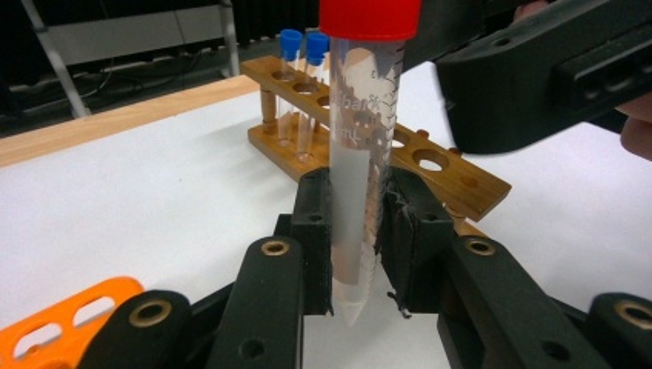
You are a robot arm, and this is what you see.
Looking at the red screw cap at pixel column 369, row 17 and the surface at column 600, row 226, the one further back is the surface at column 600, row 226.
In this image, the depth of the wooden rack at pixel column 455, row 182 is roughly 7.4 inches.
The distance from the camera to the surface at column 260, row 117 comes out to 15.6 inches.
The camera sees the surface at column 29, row 125 at a depth of 57.2 inches.
A string stretched from the wooden rack at pixel column 455, row 182 to the red screw cap at pixel column 369, row 17 would measure 5.7 inches.
The camera sees the surface at column 265, row 20 at a depth of 90.2 inches.
